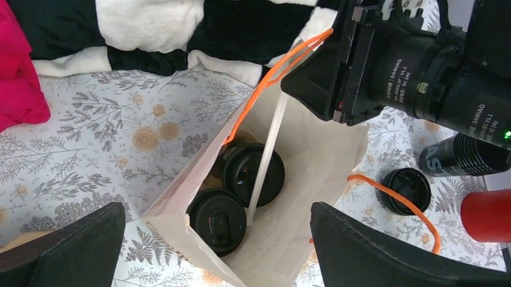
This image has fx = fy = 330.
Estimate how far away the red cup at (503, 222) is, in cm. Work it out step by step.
Physical span ≈ 10.0 cm
Opposite edges: (503, 190), (503, 242)
Apparent span = 242 - 190 = 52 px
Depth = focal length × physical span / apparent span = 330 × 10.0 / 52 = 63.5 cm
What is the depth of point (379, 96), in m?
0.250
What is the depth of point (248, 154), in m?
0.432
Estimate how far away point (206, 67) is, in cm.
57.8
